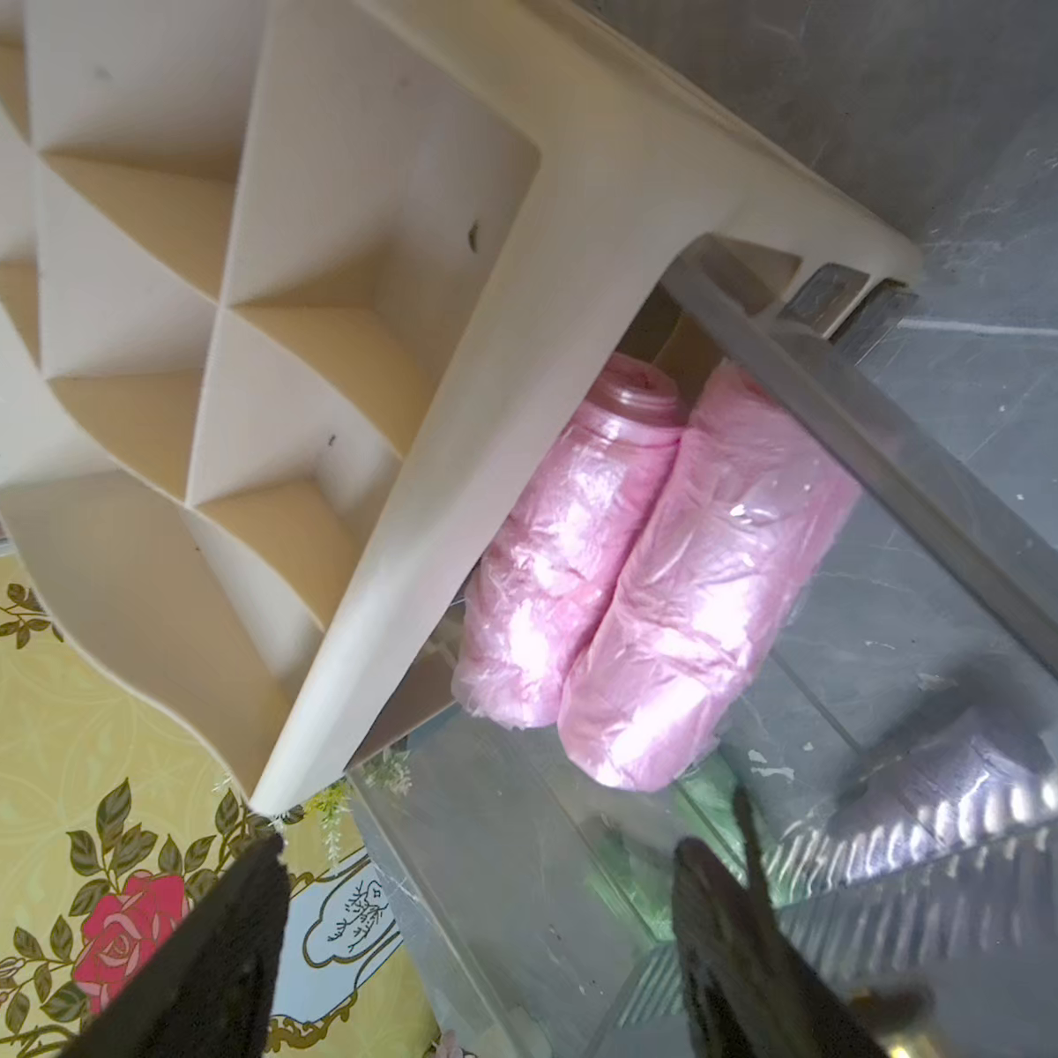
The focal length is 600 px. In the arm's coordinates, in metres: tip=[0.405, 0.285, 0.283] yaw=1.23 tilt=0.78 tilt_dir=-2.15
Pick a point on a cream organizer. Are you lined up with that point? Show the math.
Cream organizer: pixel (318, 229)
Where the gripper would land if lowered straight down: (674, 690)
Error right in the picture ≈ -0.051 m
Error up in the picture ≈ 0.094 m
Picture right, in the arm's axes = (cos(yaw), sin(yaw)) = (cos(1.23), sin(1.23)) = (0.334, 0.942)
Picture up, in the arm's axes = (-sin(yaw), cos(yaw)) = (-0.942, 0.334)
Move = error right × picture right + error up × picture up = -0.051 × (0.334, 0.942) + 0.094 × (-0.942, 0.334) = (-0.106, -0.017) m
Target = tip + move = (0.405, 0.285) + (-0.106, -0.017) = (0.299, 0.268) m
Length of the move = √((-0.106)² + (-0.017)²) = 0.107 m
Lined up (within 0.02 m)? 0.107 ≥ 0.02, so no
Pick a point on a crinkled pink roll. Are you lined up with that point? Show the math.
Crinkled pink roll: pixel (754, 504)
Where the gripper would land if lowered straight down: (674, 690)
Error right in the picture ≈ 0.013 m
Error up in the picture ≈ 0.045 m
Picture right, in the arm's axes = (cos(yaw), sin(yaw)) = (cos(1.23), sin(1.23)) = (0.334, 0.942)
Picture up, in the arm's axes = (-sin(yaw), cos(yaw)) = (-0.942, 0.334)
Move = error right × picture right + error up × picture up = 0.013 × (0.334, 0.942) + 0.045 × (-0.942, 0.334) = (-0.038, 0.027) m
Target = tip + move = (0.405, 0.285) + (-0.038, 0.027) = (0.367, 0.312) m
Length of the move = √((-0.038)² + 0.027²) = 0.047 m
Lined up (within 0.02 m)? 0.047 ≥ 0.02, so no
